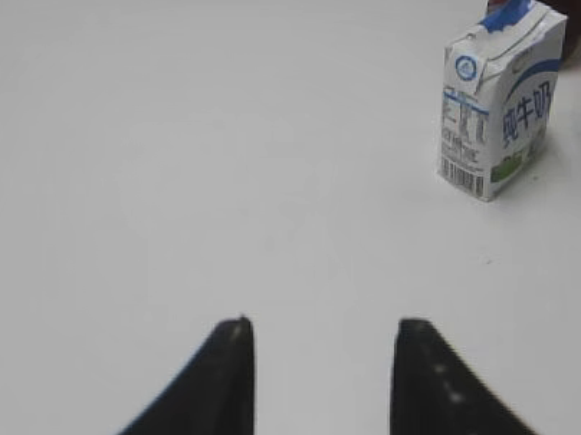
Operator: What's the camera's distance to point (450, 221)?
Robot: 41.3 cm.
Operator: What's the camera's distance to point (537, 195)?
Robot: 41.8 cm.
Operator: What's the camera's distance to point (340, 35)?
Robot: 54.1 cm.
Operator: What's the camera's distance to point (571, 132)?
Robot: 44.5 cm.
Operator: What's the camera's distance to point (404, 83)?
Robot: 49.5 cm.
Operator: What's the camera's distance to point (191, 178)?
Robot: 46.3 cm.
